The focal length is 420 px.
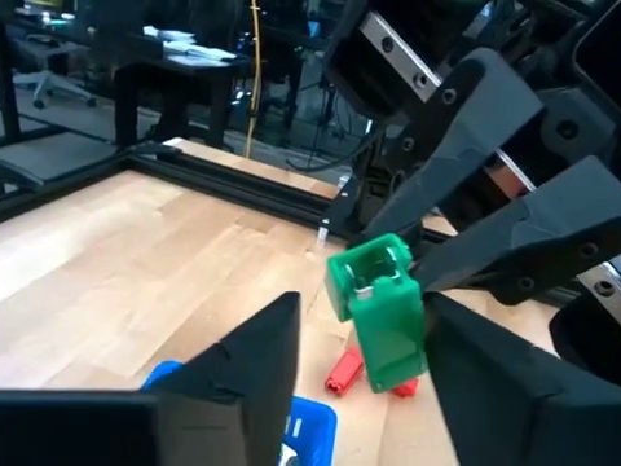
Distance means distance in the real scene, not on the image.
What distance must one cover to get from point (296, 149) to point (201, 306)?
3.061 metres

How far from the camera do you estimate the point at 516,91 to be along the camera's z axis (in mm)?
135

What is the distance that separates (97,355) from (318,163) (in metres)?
2.970

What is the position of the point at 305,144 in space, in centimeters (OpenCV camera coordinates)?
(-3.4, -70.5, 335.3)

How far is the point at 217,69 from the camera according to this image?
185.4cm

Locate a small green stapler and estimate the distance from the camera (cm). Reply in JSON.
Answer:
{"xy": [379, 311], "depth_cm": 10.0}

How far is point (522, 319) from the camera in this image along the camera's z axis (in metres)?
0.487

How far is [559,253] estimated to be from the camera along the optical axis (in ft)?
0.415

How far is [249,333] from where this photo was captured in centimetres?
7.9

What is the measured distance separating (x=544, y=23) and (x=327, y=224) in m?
0.407

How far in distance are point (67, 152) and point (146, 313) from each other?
2.641 metres

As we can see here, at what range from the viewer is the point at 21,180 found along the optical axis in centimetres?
48.1

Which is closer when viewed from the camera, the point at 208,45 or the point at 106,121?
the point at 208,45

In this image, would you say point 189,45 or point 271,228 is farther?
point 189,45

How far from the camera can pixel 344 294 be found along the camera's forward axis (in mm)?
105

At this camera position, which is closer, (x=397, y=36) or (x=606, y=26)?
(x=606, y=26)

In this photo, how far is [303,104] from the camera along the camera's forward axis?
3259mm

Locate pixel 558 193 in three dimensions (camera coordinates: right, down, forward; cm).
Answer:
(7.4, -1.2, 12.3)
